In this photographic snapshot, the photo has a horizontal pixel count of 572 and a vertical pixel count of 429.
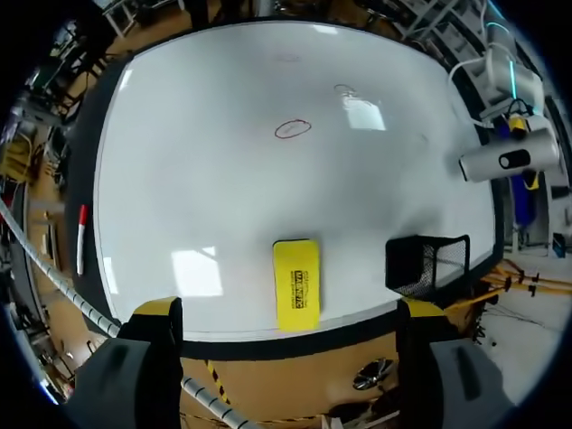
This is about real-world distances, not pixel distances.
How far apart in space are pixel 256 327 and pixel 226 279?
76 mm

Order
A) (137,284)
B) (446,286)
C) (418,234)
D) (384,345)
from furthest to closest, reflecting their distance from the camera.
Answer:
(384,345) → (418,234) → (137,284) → (446,286)

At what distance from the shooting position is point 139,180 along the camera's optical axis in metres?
0.21

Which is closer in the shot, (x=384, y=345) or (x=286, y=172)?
(x=286, y=172)

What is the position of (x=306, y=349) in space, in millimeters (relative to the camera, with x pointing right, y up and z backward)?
(29, -192, -222)

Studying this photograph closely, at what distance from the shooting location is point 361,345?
3.330 feet

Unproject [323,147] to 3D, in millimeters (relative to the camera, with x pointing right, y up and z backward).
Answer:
(50, 88, -238)

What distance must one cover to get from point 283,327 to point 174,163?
250 millimetres

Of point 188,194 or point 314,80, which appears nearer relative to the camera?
point 188,194

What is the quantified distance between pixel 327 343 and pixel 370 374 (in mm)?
1418

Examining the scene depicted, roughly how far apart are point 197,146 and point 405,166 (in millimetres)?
304

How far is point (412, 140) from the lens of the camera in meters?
0.25

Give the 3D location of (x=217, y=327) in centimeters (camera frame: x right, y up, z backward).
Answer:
(-9.3, -15.1, -21.2)

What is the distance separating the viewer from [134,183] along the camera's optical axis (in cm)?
21.1

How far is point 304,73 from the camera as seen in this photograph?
245mm

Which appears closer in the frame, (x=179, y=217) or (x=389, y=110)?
(x=179, y=217)

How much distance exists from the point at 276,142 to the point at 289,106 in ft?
0.21

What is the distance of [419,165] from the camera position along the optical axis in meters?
0.25

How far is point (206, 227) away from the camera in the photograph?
0.718ft

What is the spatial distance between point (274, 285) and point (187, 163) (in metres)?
0.19

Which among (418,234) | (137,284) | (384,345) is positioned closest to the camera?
(137,284)

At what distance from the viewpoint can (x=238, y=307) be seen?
216mm

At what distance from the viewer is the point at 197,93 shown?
228mm
